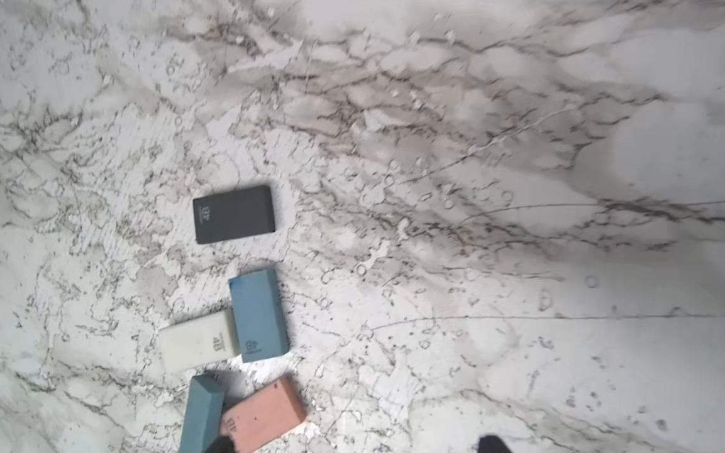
In the actual world, pixel <536, 212> is how far from pixel <18, 183> (metres)? Just the number.
Answer: 0.328
What's the distance to pixel <541, 283> from the camera position (metres)? Just the number.
Answer: 0.210
How far does the camera sit from pixel <536, 212> (metres)? Just the number.
Answer: 0.211
Depth reading at pixel <18, 183> (metres)? Just the number.
Answer: 0.285
